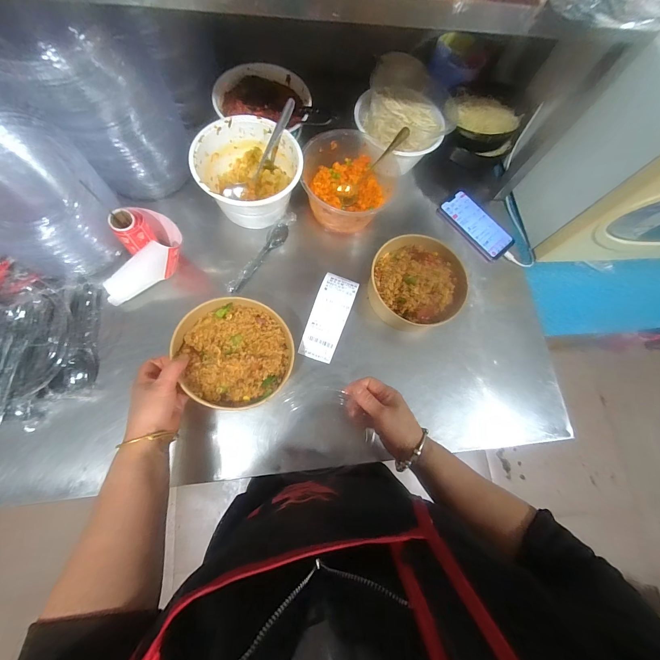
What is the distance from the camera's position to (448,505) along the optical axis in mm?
345

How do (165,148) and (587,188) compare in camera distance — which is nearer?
(165,148)

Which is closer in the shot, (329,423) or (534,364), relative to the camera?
(329,423)

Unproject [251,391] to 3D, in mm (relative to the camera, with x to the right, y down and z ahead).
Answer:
(-105, 83, 411)

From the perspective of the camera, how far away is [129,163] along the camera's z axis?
493 mm

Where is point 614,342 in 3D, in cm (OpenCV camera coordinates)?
(110.5, 4.9, 118.7)

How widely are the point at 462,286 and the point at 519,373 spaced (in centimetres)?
18.3

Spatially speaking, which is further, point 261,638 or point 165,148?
point 165,148

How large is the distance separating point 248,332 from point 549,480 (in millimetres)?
1583

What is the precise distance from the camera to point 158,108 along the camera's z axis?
1.487ft

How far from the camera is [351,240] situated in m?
0.592

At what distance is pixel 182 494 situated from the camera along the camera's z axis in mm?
1107

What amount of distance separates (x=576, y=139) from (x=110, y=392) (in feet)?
2.981

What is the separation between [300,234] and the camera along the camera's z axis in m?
0.581

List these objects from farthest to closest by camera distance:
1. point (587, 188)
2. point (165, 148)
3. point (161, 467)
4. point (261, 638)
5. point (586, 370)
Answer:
point (586, 370) → point (587, 188) → point (165, 148) → point (161, 467) → point (261, 638)

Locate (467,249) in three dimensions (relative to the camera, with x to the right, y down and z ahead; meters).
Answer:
(0.266, -0.155, 0.590)

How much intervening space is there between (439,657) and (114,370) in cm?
51.0

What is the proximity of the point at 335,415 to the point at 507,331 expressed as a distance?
1.149 feet

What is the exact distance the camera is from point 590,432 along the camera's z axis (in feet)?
4.281

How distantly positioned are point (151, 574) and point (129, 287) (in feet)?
1.242

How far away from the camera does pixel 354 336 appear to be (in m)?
0.524

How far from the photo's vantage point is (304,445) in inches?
18.07

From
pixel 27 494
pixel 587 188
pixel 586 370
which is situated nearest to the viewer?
pixel 27 494
